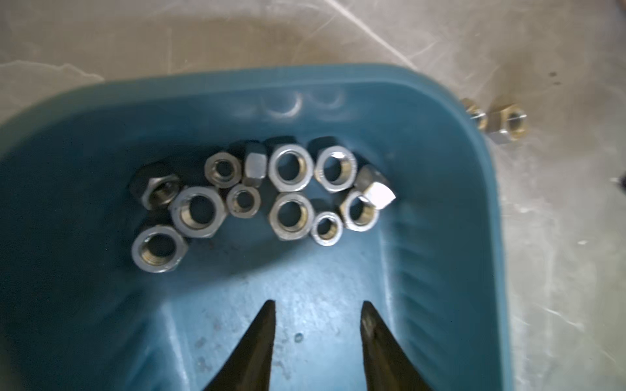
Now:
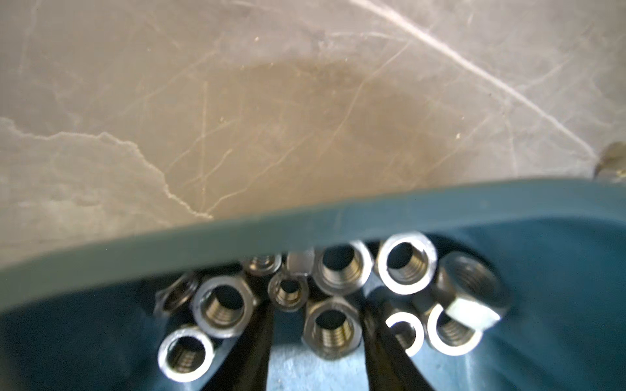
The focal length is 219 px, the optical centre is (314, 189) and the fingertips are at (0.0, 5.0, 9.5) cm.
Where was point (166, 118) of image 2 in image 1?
[132, 55]
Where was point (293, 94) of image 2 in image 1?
[248, 46]
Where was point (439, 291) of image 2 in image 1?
[360, 181]
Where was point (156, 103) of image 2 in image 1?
[123, 40]
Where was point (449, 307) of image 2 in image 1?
[366, 190]
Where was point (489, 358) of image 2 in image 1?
[393, 240]
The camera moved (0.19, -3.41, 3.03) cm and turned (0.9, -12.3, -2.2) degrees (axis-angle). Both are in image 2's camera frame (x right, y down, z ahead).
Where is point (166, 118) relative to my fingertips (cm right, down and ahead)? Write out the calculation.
Same point in image 1: (132, 55)
Lens distortion: small, but non-square pixels can throw off triangulation
Estimated depth ~ 9.4 cm
Right of the camera ~ -6.4 cm
Down from the camera ~ -2.9 cm
From the fingertips = (right, down, depth) - fingertips = (-6.4, -2.9, 9.4) - (0.0, 5.0, 9.5) = (-6.4, -7.9, -0.1) cm
Would the fingertips close on that exact spot? no
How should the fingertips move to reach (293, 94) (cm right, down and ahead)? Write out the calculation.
Same point in image 1: (248, 46)
Lens distortion: small, but non-square pixels can throw off triangulation
Estimated depth ~ 9.6 cm
Right of the camera ~ -0.9 cm
Down from the camera ~ -3.9 cm
From the fingertips = (right, down, depth) - fingertips = (-0.9, -3.9, 9.6) - (0.0, 5.0, 9.5) = (-0.9, -8.9, 0.1) cm
Would the fingertips close on that exact spot? no
